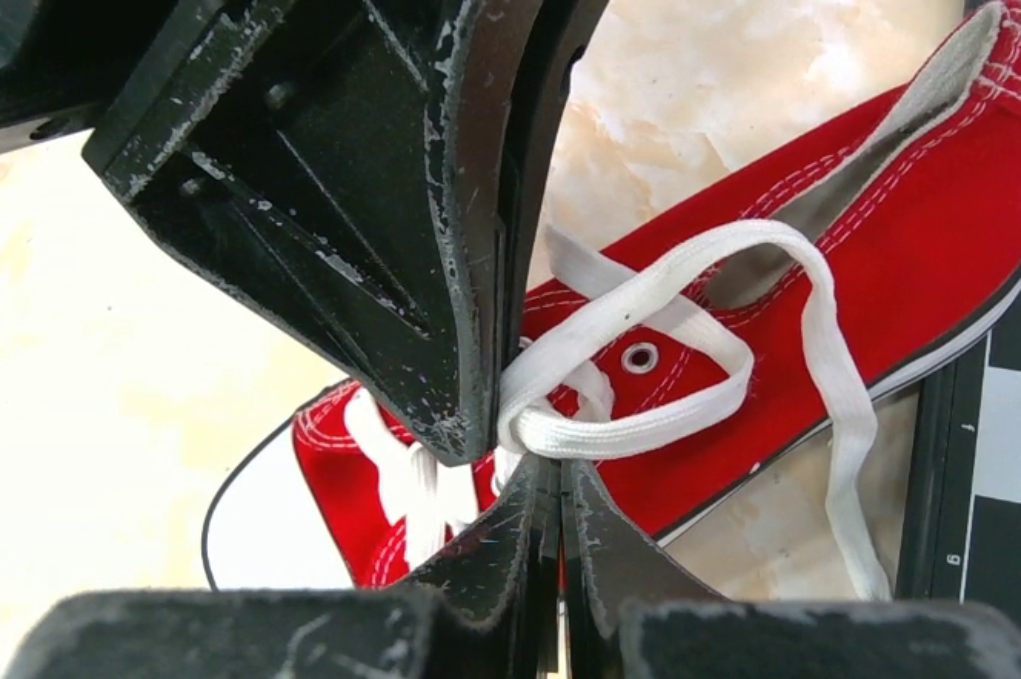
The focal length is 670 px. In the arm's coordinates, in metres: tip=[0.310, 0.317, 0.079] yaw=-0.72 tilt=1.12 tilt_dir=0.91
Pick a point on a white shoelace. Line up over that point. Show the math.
White shoelace: at (425, 490)
Going straight down, the gripper lands at: (583, 484)
Gap right in the picture ≈ -0.038 m
Gap up in the picture ≈ -0.004 m
Picture right, in the arm's axes = (cos(yaw), sin(yaw)) = (cos(-0.72), sin(-0.72)) = (0.752, -0.659)
Picture up, in the arm's axes = (-sin(yaw), cos(yaw)) = (0.659, 0.752)
Move = gap right × picture right + gap up × picture up = -0.038 × (0.752, -0.659) + (-0.004) × (0.659, 0.752) = (-0.031, 0.022) m
Target = tip + move = (0.310, 0.317) + (-0.031, 0.022) = (0.279, 0.339) m
Distance to move = √((-0.031)² + 0.022²) = 0.038 m
Lined up to begin with (within 0.02 m)? 0.038 ≥ 0.02, so no
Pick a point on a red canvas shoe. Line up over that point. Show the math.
Red canvas shoe: at (868, 208)
Going straight down, the gripper lands at: (583, 484)
Gap right in the picture ≈ 0.071 m
Gap up in the picture ≈ 0.057 m
Picture right, in the arm's axes = (cos(yaw), sin(yaw)) = (cos(-0.72), sin(-0.72)) = (0.752, -0.659)
Picture up, in the arm's axes = (-sin(yaw), cos(yaw)) = (0.659, 0.752)
Move = gap right × picture right + gap up × picture up = 0.071 × (0.752, -0.659) + 0.057 × (0.659, 0.752) = (0.091, -0.004) m
Target = tip + move = (0.310, 0.317) + (0.091, -0.004) = (0.401, 0.313) m
Distance to move = √(0.091² + (-0.004)²) = 0.091 m
Lined up to begin with (within 0.02 m)? 0.091 ≥ 0.02, so no
